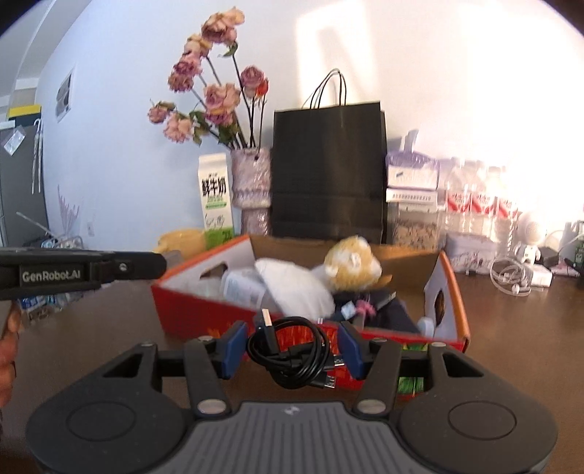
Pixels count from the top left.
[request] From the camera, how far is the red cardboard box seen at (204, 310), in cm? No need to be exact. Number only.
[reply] 26
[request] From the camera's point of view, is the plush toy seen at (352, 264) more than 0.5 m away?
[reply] no
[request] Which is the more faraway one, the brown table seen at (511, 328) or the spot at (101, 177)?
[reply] spot at (101, 177)
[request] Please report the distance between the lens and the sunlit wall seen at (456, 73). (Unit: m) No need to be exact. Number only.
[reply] 0.43
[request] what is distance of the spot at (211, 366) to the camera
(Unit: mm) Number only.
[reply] 74
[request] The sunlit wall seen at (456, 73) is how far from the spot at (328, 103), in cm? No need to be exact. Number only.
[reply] 34
